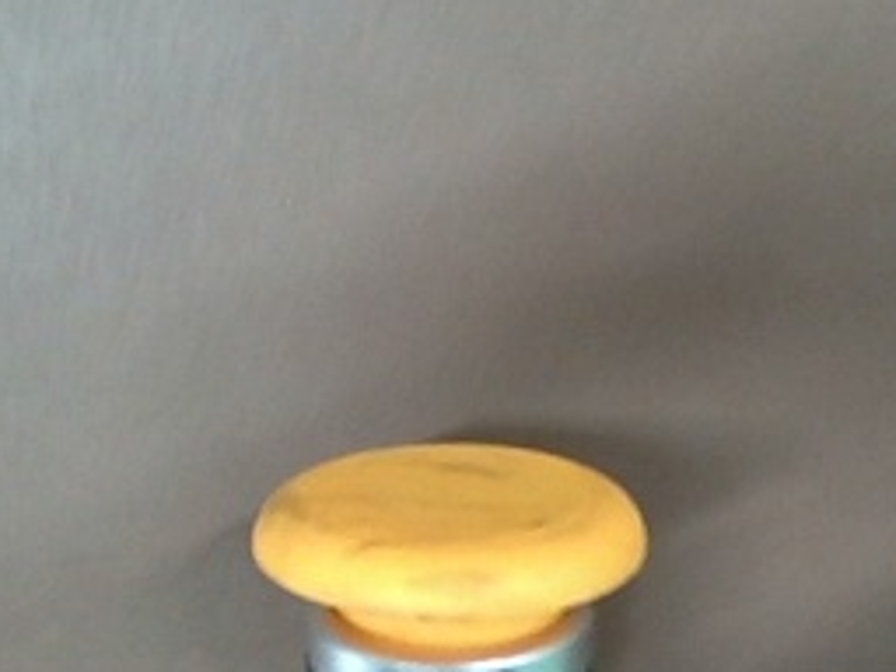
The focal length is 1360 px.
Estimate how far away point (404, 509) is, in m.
0.14
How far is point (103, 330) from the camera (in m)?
0.17
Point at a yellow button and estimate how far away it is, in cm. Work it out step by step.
Pixel: (453, 554)
Edge pixels: (257, 553), (642, 553)
Apparent span = 642 - 257 = 385 px
Real span ≈ 3.9 cm
Depth = focal length · real span / apparent span = 1360 · 3.9 / 385 = 13.8 cm
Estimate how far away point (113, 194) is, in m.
0.16
